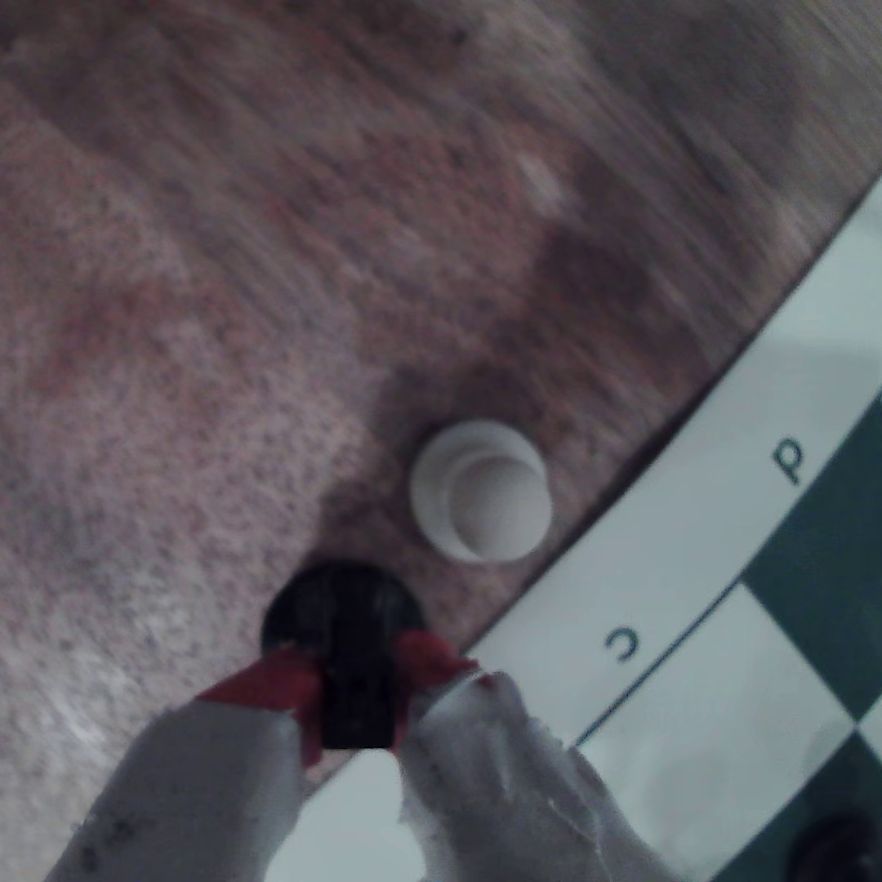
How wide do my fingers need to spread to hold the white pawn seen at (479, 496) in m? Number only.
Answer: 0.019
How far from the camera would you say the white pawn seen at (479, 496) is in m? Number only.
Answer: 0.127
